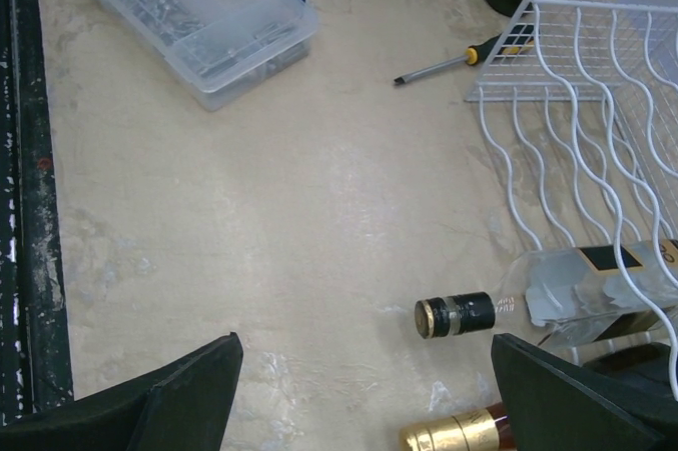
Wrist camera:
To drag a cursor across this photo from the gold foil cap at [441, 441] to the bottle at [564, 301], which way would you move the mouse, right or left?
[A] left
[B] right

B

Going sideways from the left border of the picture to the black cap at [455, 315], would the path cross the bottle at [564, 301]'s horizontal position?
[A] no
[B] yes

A

Of the two sideways gaps around the gold foil cap at [441, 441], is the gap to the left border the larger one?
[A] yes
[B] no

A

